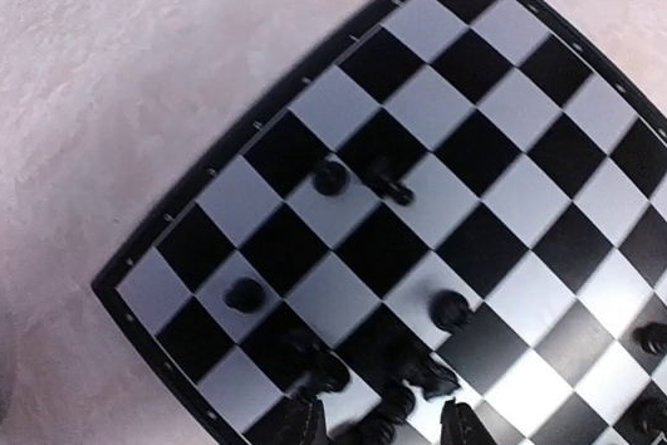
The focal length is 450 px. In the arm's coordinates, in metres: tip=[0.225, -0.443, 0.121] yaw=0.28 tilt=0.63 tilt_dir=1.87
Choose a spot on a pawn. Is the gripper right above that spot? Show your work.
Pawn: pixel (658, 340)
Where the gripper would land: (384, 355)
Offset right in the image ~ 0.132 m
Offset up in the image ~ -0.003 m
Image right, in the arm's axes = (cos(yaw), sin(yaw)) = (cos(0.28), sin(0.28)) = (0.961, 0.276)
Image up, in the arm's axes = (-sin(yaw), cos(yaw)) = (-0.276, 0.961)
Move = offset right * image right + offset up * image up = 0.132 * (0.961, 0.276) + (-0.003) * (-0.276, 0.961) = (0.128, 0.034) m
New position = tip + move = (0.225, -0.443) + (0.128, 0.034) = (0.353, -0.409) m
Length of the move = sqrt(0.128**2 + 0.034**2) = 0.132 m
Lined up (within 0.02 m)? 0.132 >= 0.02, so no
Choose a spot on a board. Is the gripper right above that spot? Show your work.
Board: pixel (564, 208)
Where the gripper would land: (384, 355)
Offset right in the image ~ 0.086 m
Offset up in the image ~ 0.064 m
Image right, in the arm's axes = (cos(yaw), sin(yaw)) = (cos(0.28), sin(0.28)) = (0.961, 0.276)
Image up, in the arm's axes = (-sin(yaw), cos(yaw)) = (-0.276, 0.961)
Move = offset right * image right + offset up * image up = 0.086 * (0.961, 0.276) + 0.064 * (-0.276, 0.961) = (0.065, 0.085) m
New position = tip + move = (0.225, -0.443) + (0.065, 0.085) = (0.290, -0.358) m
Length of the move = sqrt(0.065**2 + 0.085**2) = 0.107 m
Lined up (within 0.02 m)? 0.107 >= 0.02, so no
